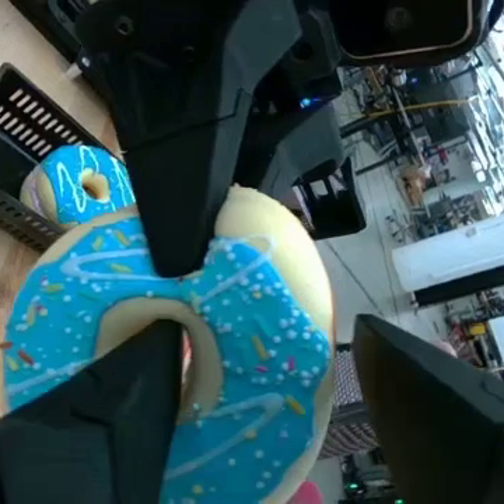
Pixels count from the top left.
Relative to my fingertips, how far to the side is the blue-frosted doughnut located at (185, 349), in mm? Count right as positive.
-20
